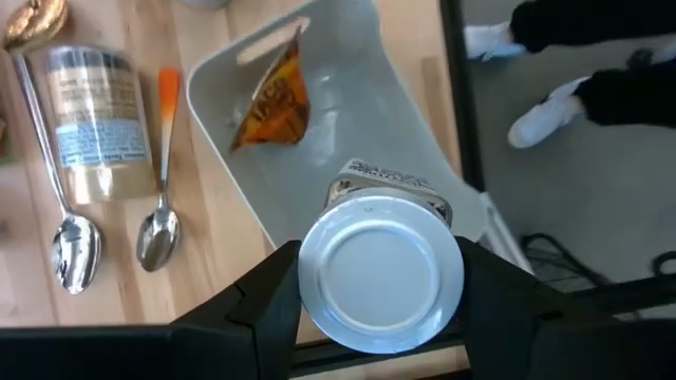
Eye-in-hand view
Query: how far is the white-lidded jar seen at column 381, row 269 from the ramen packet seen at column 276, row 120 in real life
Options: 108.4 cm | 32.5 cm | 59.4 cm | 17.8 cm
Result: 17.8 cm
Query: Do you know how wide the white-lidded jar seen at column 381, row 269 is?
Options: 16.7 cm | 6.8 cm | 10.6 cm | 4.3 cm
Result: 4.3 cm
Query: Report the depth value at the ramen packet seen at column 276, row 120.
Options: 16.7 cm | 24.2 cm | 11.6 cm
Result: 24.2 cm
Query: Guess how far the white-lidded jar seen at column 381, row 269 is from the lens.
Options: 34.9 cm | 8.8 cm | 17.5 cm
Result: 8.8 cm
